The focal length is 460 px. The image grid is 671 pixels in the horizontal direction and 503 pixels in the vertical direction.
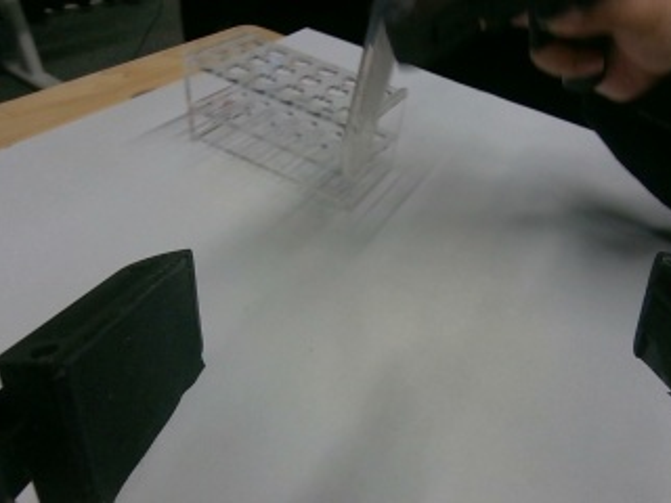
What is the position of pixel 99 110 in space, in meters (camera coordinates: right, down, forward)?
(-0.223, -0.135, 0.451)

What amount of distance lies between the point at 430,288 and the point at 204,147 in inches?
8.80

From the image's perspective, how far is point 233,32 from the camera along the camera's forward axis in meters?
0.630

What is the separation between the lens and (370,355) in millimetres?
260

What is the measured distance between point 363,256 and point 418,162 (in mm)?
140

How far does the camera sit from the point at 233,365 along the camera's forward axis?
0.248 meters

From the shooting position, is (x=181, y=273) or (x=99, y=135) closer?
(x=181, y=273)

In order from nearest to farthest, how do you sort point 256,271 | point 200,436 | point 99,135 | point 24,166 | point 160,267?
point 160,267, point 200,436, point 256,271, point 24,166, point 99,135

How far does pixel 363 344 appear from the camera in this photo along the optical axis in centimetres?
26.5

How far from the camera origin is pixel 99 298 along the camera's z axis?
0.072 meters

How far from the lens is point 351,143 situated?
0.237 meters

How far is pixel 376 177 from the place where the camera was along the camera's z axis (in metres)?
0.389

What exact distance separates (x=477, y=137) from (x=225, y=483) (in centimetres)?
38.9

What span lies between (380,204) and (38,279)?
0.230m

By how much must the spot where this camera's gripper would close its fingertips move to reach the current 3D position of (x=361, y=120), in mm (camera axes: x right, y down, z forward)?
(-6, -74, 117)

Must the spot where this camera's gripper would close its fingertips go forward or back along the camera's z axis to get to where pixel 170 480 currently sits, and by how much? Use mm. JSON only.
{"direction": "forward", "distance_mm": 93}

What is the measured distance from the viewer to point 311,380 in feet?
0.806

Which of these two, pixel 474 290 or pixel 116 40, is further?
pixel 116 40

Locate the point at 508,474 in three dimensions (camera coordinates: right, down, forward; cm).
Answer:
(8.5, 11.0, 21.7)

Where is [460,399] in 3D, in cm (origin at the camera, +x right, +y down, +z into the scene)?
(6.9, 8.1, 24.5)

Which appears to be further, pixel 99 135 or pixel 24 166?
pixel 99 135

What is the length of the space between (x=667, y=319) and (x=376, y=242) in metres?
0.258

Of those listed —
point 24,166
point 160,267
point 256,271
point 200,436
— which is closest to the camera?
point 160,267

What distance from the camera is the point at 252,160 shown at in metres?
0.378

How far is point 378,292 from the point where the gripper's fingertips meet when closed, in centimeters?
18.4

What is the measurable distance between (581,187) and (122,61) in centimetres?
189.6

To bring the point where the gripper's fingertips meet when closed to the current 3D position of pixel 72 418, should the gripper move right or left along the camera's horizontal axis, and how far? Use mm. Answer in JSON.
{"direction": "left", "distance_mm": 53}
